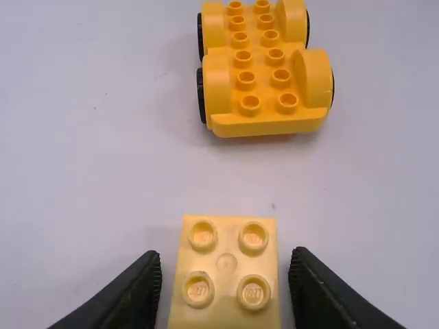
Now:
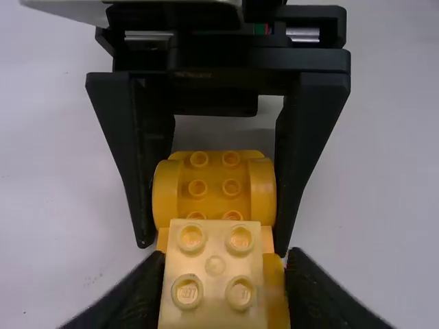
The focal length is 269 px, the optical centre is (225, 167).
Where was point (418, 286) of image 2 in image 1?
[429, 79]
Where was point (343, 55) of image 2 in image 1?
moved
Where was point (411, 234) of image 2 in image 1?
[424, 52]
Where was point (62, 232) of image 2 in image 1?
[132, 51]
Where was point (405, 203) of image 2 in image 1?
[419, 36]
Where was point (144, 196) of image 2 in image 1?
moved
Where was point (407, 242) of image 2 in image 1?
[421, 56]
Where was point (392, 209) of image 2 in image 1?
[407, 39]
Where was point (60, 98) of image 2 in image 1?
out of view
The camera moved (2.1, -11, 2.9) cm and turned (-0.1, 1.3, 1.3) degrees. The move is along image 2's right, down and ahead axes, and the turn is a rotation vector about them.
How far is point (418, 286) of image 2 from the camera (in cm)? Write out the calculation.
In image 1: (429, 79)
Lens distortion: small
Corrected for the turn = (429, 79) rotated by (0.1, -1.3, -1.3) degrees = (418, 75)
Shift in y = 75 - 286 = -211 px
Pixels from centre = 75 - 167 = -92 px
Depth = (focal length · move down - pixels from centre · move ahead) / shift = (269 · (-11) - (-92) · 2.9) / (-211) = (-2959 - (-266.8)) / (-211) = -2692.2 / (-211) = 12.8 cm
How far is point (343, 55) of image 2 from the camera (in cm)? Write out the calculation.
In image 1: it moved, so can't triangulate
Estimated depth ≈ 9.8 cm
